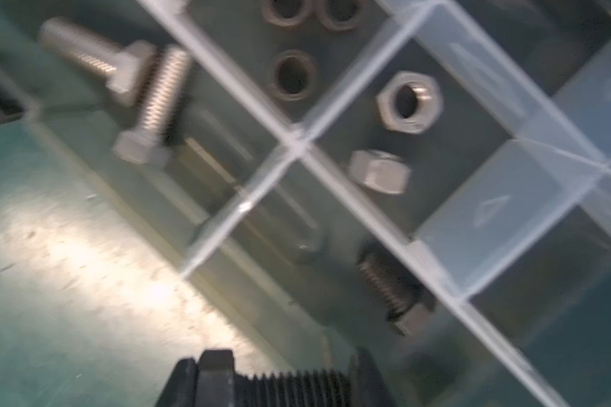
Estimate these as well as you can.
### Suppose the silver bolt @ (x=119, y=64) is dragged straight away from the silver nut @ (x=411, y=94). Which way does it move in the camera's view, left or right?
Left

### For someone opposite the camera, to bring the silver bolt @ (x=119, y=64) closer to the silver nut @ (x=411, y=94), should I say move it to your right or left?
Left

